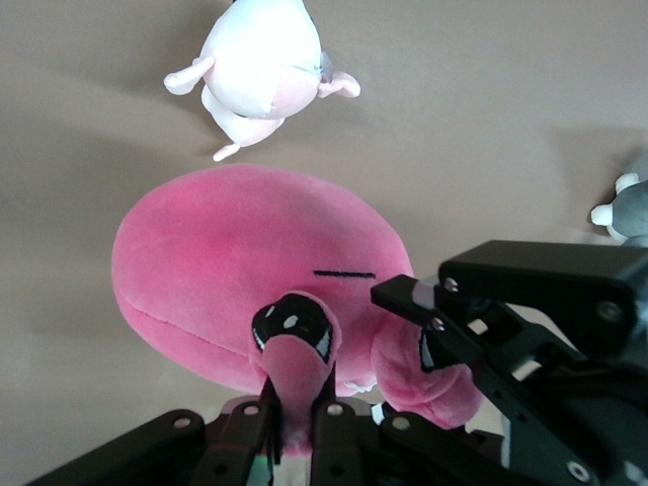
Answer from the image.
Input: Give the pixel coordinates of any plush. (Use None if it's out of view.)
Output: (244,274)
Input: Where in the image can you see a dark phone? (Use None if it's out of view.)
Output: None
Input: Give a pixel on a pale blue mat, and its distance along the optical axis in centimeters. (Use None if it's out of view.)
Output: None
